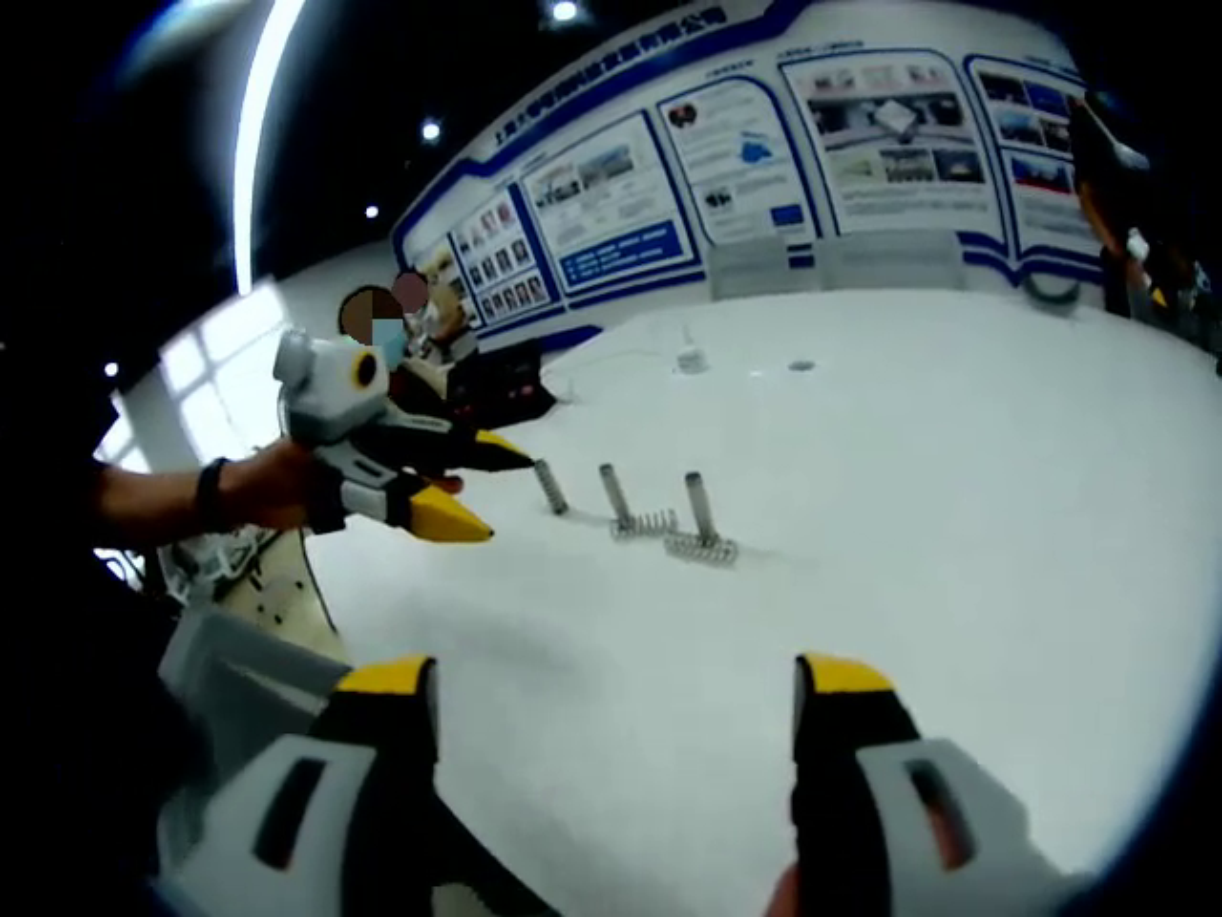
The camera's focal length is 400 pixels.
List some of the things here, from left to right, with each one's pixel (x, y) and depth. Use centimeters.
metal rod: [543, 472], 35.9 cm
metal rod: [608, 474], 30.8 cm
metal spring: [659, 522], 32.1 cm
metal spring: [690, 547], 28.4 cm
metal rod: [707, 533], 27.7 cm

